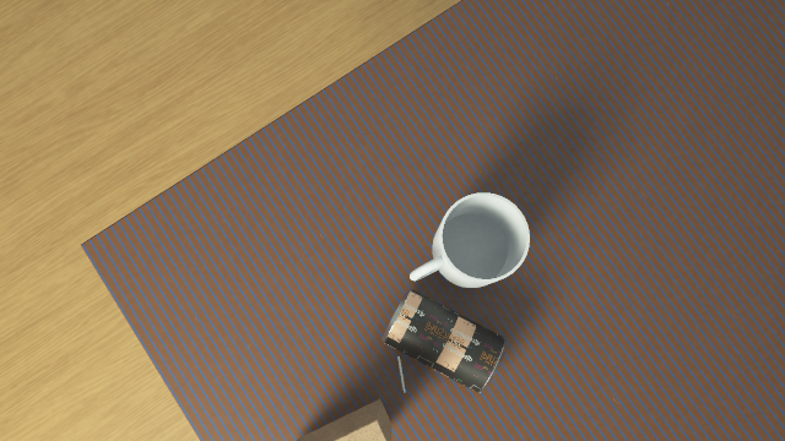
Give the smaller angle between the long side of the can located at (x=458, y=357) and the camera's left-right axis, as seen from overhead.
28 deg
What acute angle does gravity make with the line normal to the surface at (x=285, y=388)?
0 deg
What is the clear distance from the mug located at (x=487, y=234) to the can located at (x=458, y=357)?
10 millimetres
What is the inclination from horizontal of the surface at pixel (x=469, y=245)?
0 deg
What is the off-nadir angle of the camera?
9 deg
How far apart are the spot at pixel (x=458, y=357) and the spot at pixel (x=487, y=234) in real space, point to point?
155 millimetres
